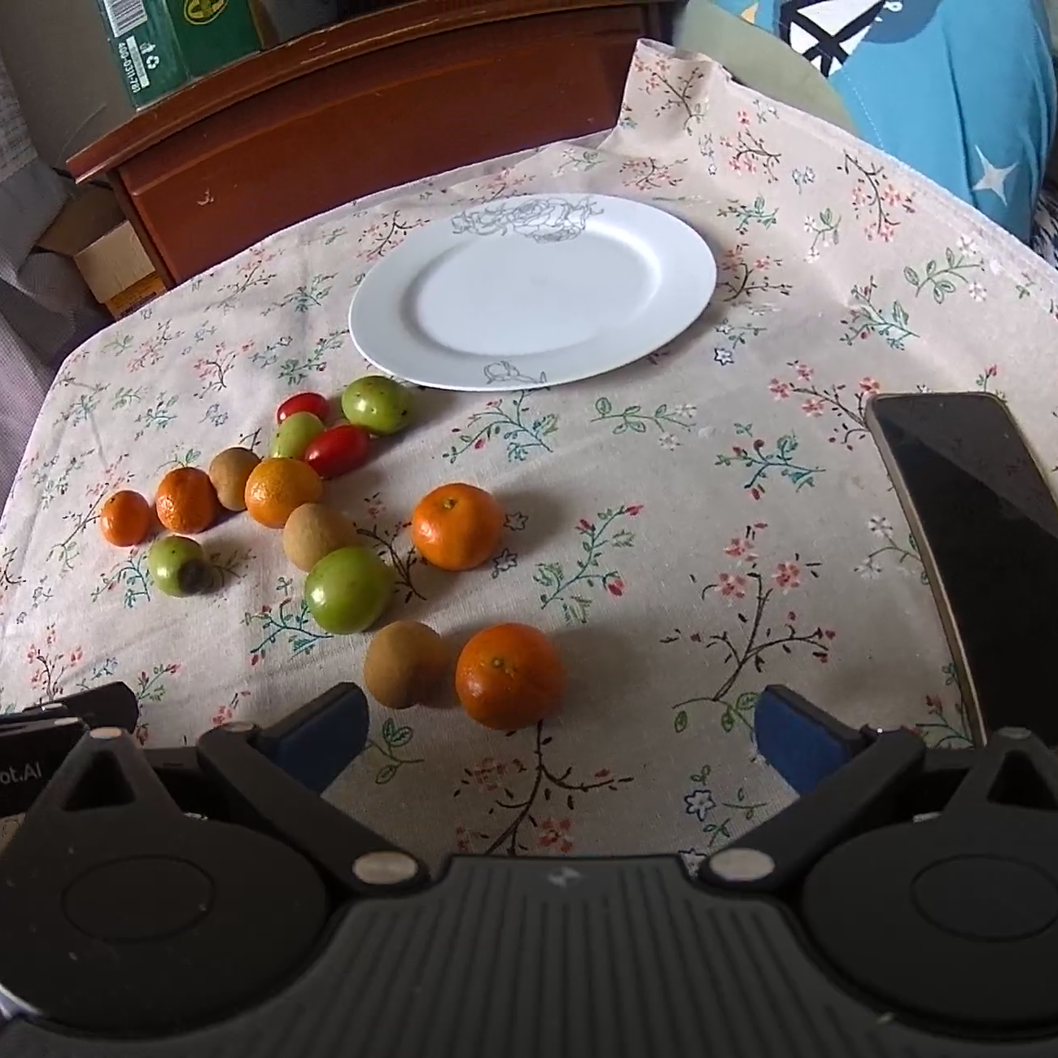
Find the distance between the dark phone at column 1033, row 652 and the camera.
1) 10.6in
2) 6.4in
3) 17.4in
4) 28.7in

2)

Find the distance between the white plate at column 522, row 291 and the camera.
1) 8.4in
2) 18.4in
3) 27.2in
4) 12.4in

4)

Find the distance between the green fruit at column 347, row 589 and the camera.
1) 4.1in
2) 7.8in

2)

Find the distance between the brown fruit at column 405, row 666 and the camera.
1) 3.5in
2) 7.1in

2)

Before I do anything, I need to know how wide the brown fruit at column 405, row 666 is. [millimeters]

26mm.

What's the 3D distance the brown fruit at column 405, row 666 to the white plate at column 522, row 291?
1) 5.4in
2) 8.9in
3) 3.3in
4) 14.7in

2)

